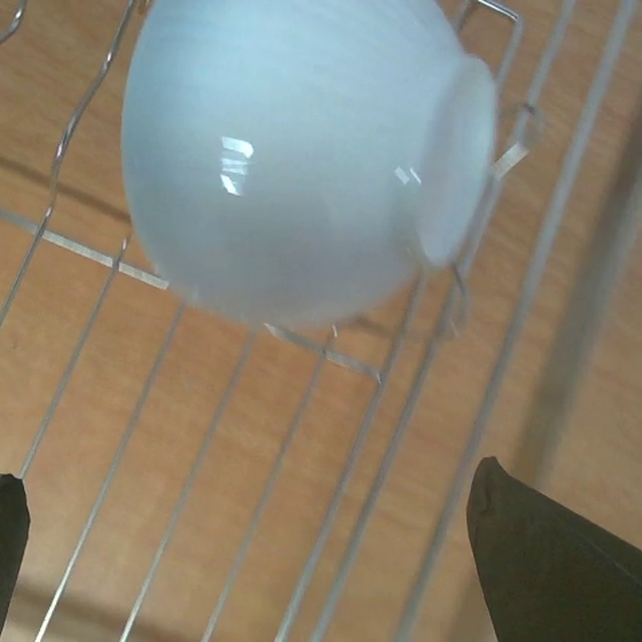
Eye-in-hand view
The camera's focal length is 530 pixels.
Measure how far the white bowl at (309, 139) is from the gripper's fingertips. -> 8.0 cm
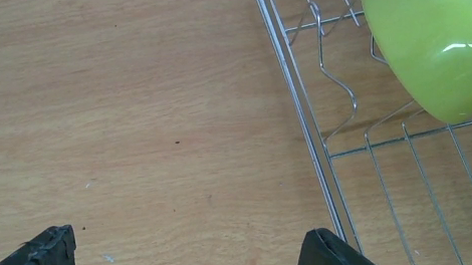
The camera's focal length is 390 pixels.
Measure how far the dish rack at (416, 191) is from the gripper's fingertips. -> 26.8 cm
